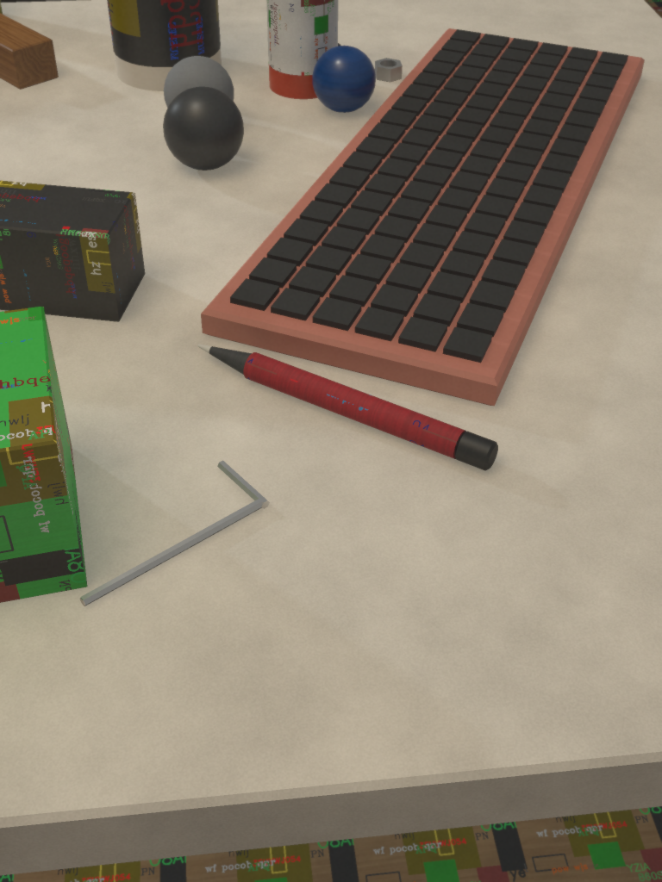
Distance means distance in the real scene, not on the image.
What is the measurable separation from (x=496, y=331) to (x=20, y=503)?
211 millimetres

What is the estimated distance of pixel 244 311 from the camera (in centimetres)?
44.7

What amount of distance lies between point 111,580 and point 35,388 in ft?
0.23

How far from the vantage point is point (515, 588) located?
35.2 centimetres

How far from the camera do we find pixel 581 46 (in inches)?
28.06

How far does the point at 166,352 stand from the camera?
448 mm

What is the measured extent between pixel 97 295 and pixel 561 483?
0.21 meters

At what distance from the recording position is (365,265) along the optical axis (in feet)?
1.54

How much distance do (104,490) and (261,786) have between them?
0.14 m

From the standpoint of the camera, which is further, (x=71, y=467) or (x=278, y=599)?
(x=71, y=467)

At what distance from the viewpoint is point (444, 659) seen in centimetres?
33.0

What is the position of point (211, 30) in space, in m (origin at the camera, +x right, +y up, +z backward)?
(-0.073, 0.251, -0.644)

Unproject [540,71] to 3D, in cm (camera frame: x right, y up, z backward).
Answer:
(12.7, 22.4, -63.7)

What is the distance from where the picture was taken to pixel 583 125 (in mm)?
581

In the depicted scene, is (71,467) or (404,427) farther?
(404,427)

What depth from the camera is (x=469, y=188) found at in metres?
0.53

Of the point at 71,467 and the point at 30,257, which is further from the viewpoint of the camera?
the point at 30,257
